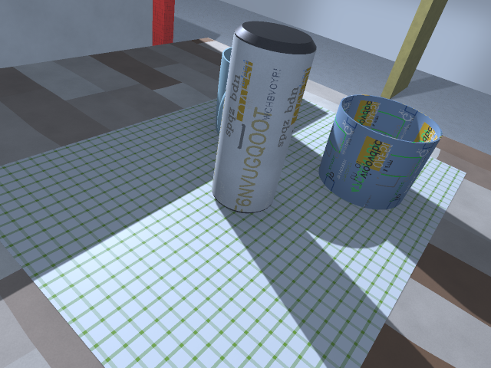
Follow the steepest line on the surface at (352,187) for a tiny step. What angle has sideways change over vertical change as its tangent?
approximately 2°

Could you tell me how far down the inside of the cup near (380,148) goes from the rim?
approximately 66 millimetres

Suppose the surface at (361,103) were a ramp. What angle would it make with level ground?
approximately 89°

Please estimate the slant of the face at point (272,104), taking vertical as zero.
approximately 0°

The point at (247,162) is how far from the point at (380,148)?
approximately 112 millimetres

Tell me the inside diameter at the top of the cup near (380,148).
approximately 86 millimetres

